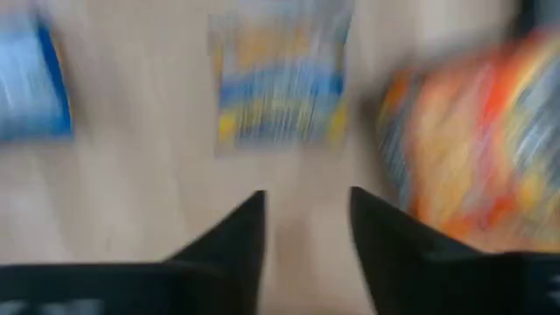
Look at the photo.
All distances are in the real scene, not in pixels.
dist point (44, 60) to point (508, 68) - 397 mm
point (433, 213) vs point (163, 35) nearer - point (433, 213)
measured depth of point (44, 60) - 257 mm
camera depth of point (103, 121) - 302 mm
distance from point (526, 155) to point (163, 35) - 347 mm
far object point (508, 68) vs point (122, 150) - point (122, 150)
